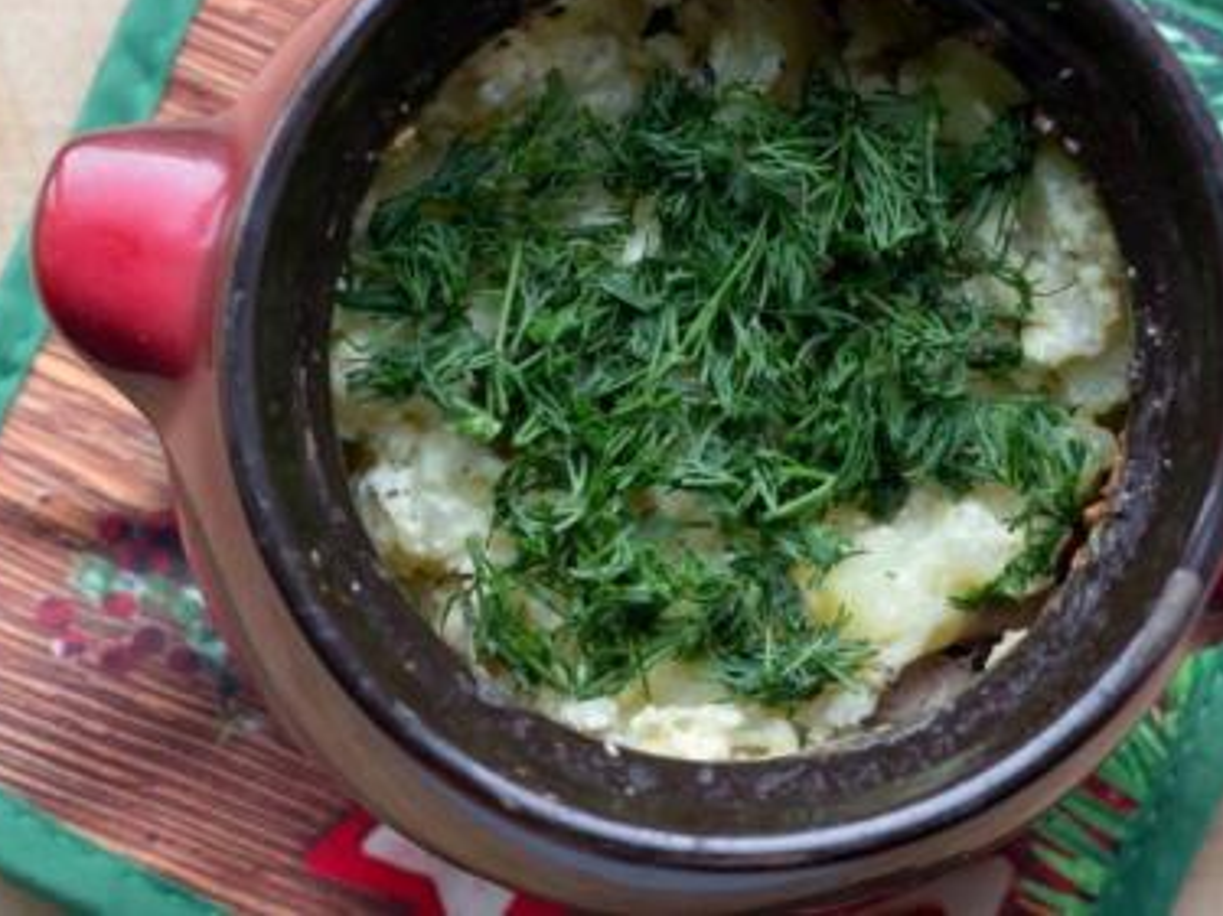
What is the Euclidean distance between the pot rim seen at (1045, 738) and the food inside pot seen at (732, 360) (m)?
0.065 m
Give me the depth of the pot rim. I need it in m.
0.489 m
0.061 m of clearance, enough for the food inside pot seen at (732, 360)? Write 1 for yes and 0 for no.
0
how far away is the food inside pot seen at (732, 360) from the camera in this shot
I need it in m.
0.525 m
